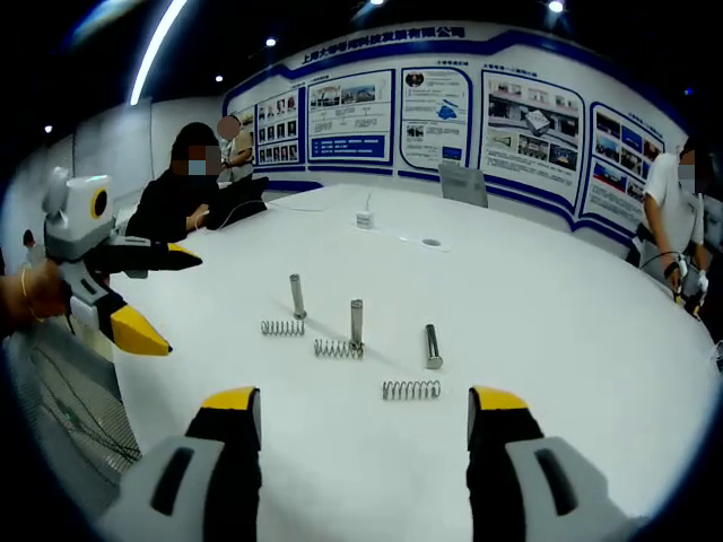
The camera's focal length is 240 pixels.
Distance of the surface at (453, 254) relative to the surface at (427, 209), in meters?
It comes to 0.376 m.
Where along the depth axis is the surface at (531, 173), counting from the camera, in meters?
Somewhere near 1.511 m.
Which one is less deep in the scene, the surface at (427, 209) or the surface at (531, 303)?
Looks like the surface at (531, 303).
